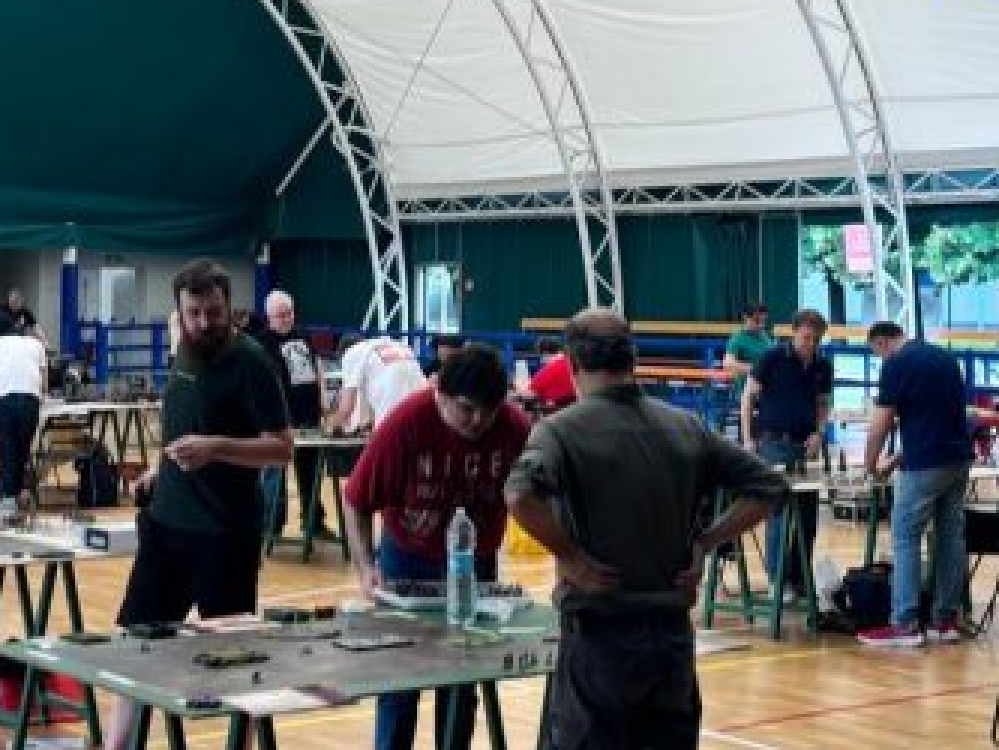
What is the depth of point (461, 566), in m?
5.789
